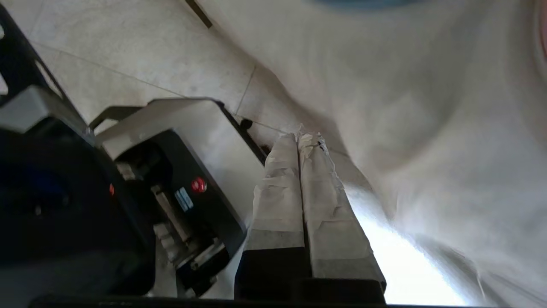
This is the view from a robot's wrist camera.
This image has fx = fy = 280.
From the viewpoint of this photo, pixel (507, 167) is 0.184 metres away.
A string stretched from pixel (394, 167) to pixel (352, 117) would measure 0.063 metres.
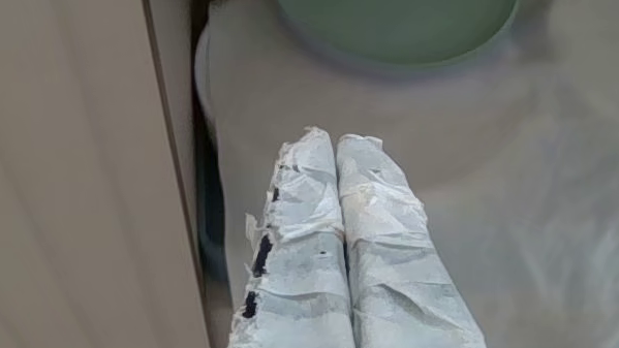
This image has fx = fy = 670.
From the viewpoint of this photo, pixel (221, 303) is 0.443 metres away.
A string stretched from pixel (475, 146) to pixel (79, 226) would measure 0.272 metres.
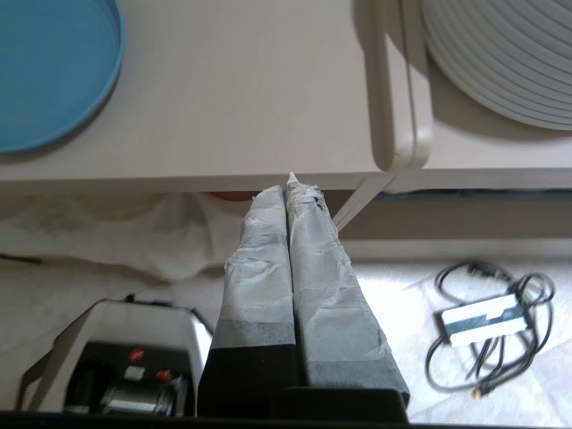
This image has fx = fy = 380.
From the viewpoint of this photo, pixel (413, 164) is 0.299 metres away.
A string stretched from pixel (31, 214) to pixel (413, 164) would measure 0.743 metres.
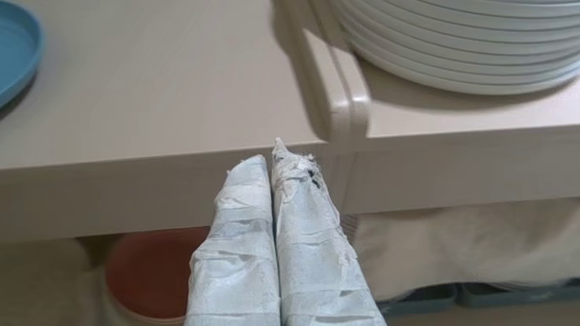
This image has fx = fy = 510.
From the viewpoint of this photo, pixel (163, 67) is 0.418 metres away.
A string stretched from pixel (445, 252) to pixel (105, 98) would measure 0.501 metres.
